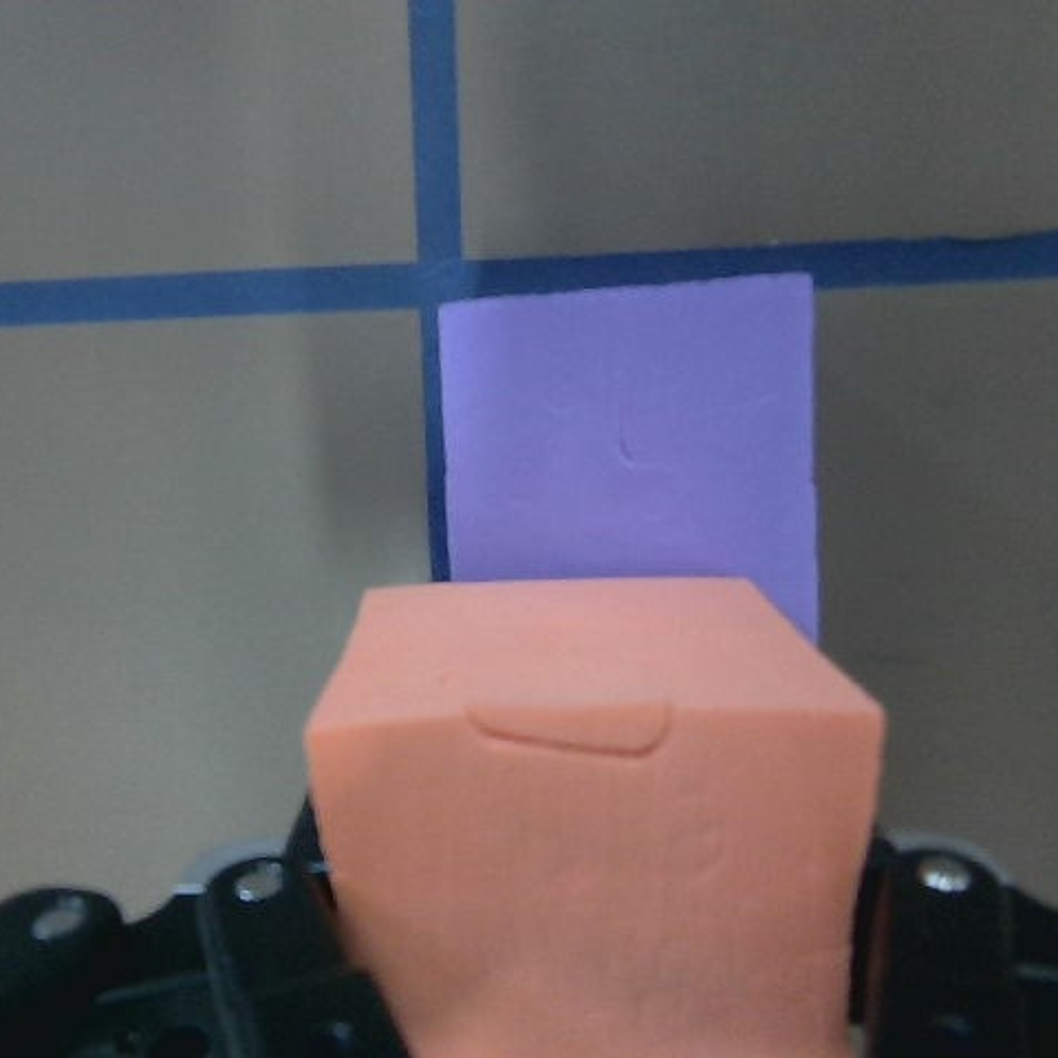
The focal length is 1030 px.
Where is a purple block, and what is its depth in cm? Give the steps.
Location: (629, 439)
Edge pixels: (446, 463), (814, 457)
Size in the image = sqrt((814 - 446)**2 + (463 - 457)**2) = 368 px
Actual size ~ 5.9 cm
Depth = focal length * actual size / size in the image = 1030 * 5.9 / 368 = 16.5 cm
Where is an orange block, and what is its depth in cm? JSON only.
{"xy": [591, 818], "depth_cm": 11.0}
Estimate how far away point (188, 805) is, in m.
0.251
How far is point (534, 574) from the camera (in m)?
0.170
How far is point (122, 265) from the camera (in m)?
0.233
